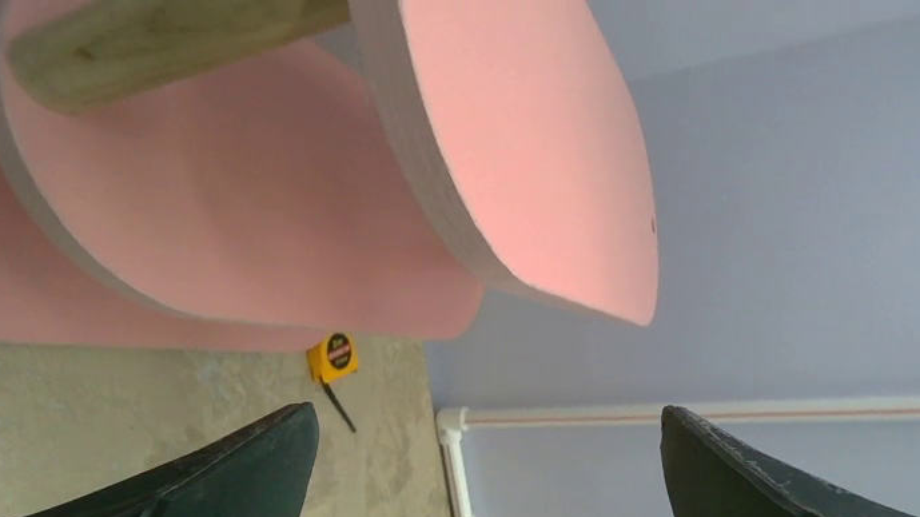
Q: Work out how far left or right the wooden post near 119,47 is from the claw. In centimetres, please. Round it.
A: 12 centimetres left
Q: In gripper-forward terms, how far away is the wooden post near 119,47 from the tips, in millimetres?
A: 113 millimetres
